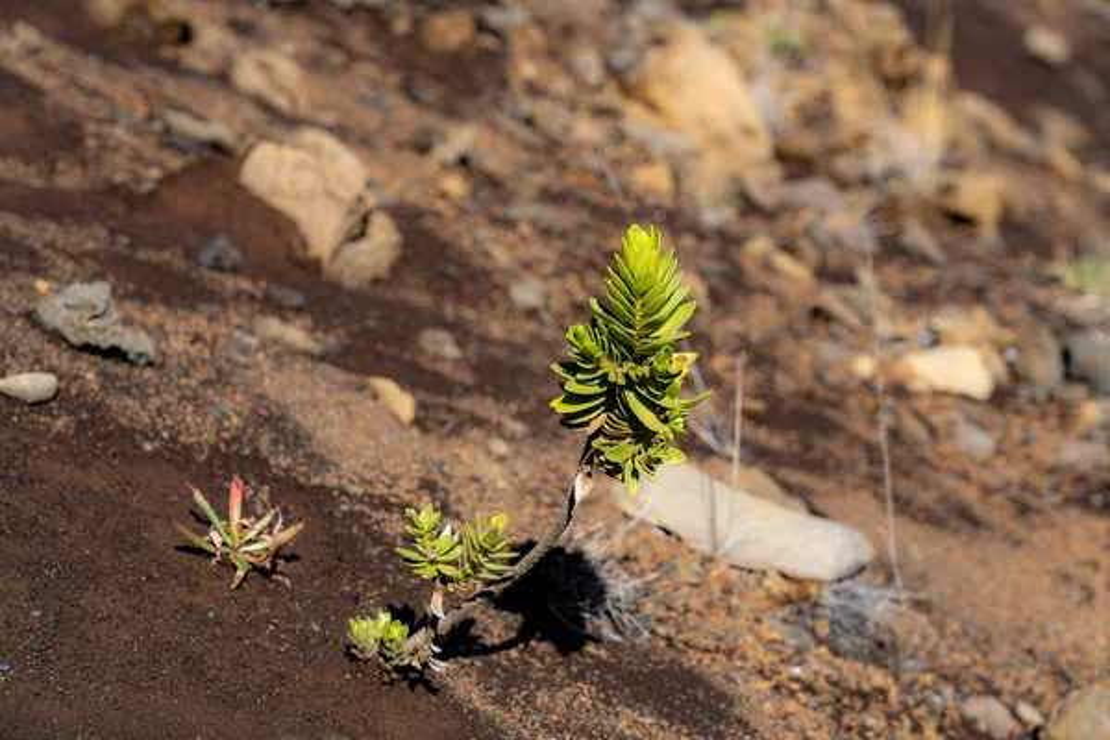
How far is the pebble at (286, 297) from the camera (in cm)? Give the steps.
Opposite edges: (267, 293), (306, 302)
Physical size ≈ 18.9 cm
Apparent size = √((306 − 267)² + (302 − 293)²) = 40 px
Focal length ≈ 1190 px
Depth = focal length × physical size / apparent size = 1190 × 18.9 / 40 = 562.3 cm
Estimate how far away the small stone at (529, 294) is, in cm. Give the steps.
Opposite edges: (508, 294), (546, 294)
Physical size ≈ 21.3 cm
Apparent size = 546 − 508 = 38 px
Depth = focal length × physical size / apparent size = 1190 × 21.3 / 38 = 667.0 cm
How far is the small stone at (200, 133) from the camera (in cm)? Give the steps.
Opposite edges: (163, 119), (239, 141)
Physical size ≈ 42.0 cm
Apparent size = √((239 − 163)² + (141 − 119)²) = 79 px
Depth = focal length × physical size / apparent size = 1190 × 42.0 / 79 = 632.7 cm
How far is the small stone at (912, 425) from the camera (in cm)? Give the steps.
Opposite edges: (889, 406), (930, 442)
Physical size ≈ 32.1 cm
Apparent size = √((930 − 889)² + (442 − 406)²) = 55 px
Depth = focal length × physical size / apparent size = 1190 × 32.1 / 55 = 694.5 cm
